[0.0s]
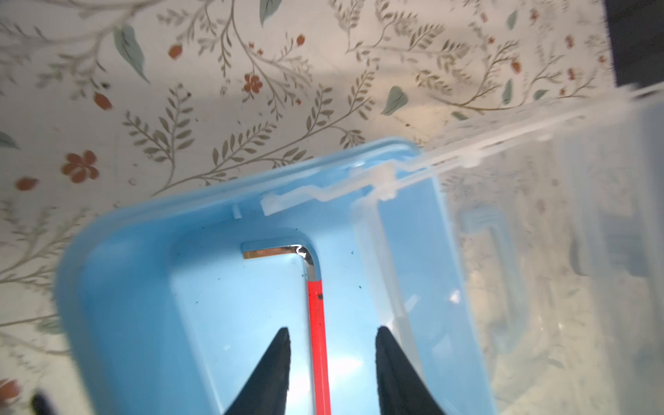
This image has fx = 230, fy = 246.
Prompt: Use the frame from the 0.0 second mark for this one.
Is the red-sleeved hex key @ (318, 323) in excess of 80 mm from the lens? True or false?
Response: true

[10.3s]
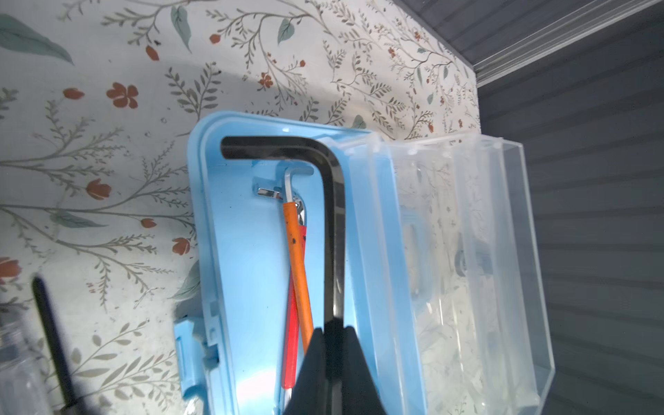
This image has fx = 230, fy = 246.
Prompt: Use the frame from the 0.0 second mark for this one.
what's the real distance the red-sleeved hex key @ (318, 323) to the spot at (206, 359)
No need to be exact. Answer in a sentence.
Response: The 3D distance between the red-sleeved hex key @ (318, 323) and the spot at (206, 359) comes to 71 mm.

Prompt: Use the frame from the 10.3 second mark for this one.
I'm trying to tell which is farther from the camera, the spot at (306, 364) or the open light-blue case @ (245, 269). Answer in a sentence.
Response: Between the open light-blue case @ (245, 269) and the spot at (306, 364), the one that lies farther from the camera is the open light-blue case @ (245, 269).

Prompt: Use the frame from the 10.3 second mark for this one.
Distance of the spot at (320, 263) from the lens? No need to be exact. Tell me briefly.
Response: The scene depth at the spot at (320, 263) is 232 mm.

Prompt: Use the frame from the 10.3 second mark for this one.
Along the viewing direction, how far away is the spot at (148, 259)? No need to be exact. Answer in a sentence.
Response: The distance from the camera to the spot at (148, 259) comes out to 155 mm.

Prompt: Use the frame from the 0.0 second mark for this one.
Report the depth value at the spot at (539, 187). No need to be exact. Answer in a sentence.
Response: The distance between the lens and the spot at (539, 187) is 264 mm.

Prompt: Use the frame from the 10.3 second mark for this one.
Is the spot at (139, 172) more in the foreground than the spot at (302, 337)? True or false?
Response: true

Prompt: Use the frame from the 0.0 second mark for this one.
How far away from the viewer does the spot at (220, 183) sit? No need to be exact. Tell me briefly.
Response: The depth of the spot at (220, 183) is 152 mm.

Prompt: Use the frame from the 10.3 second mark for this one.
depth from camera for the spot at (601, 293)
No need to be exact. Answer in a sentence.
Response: From the lens, the spot at (601, 293) is about 424 mm away.

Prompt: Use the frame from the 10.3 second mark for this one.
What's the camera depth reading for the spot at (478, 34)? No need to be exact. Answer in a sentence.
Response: Along the camera's viewing axis, the spot at (478, 34) is 490 mm out.

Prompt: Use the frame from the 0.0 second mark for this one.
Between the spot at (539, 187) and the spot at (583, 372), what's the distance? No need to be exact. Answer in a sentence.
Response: The actual distance between the spot at (539, 187) and the spot at (583, 372) is close to 213 mm.

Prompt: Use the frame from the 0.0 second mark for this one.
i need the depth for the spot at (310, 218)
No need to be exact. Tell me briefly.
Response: The scene depth at the spot at (310, 218) is 168 mm.

